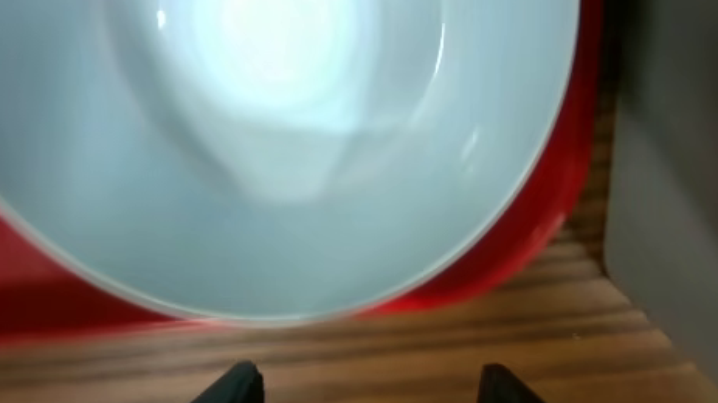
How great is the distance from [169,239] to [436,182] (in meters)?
0.067

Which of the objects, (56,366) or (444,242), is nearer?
(444,242)

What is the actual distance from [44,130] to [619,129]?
15.0cm

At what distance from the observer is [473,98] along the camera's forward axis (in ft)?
0.394

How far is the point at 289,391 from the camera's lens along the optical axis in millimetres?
188

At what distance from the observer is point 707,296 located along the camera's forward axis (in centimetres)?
11.4

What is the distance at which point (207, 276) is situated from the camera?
0.121 m

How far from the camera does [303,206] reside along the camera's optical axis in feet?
0.477

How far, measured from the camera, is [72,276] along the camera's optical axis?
0.556 feet

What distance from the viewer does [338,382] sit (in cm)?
18.6

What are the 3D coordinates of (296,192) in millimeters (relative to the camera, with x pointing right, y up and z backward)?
(-18, 2, -147)

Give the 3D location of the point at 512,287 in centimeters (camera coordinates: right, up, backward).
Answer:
(5.2, -2.9, -16.8)

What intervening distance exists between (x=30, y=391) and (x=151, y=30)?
149 millimetres

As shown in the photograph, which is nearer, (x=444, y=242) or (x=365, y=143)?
(x=444, y=242)

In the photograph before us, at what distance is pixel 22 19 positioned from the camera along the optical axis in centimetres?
10.9

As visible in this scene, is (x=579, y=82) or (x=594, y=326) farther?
(x=594, y=326)

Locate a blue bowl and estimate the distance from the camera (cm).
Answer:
[250,109], 14.2 cm

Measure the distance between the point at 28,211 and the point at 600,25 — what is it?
0.143 meters
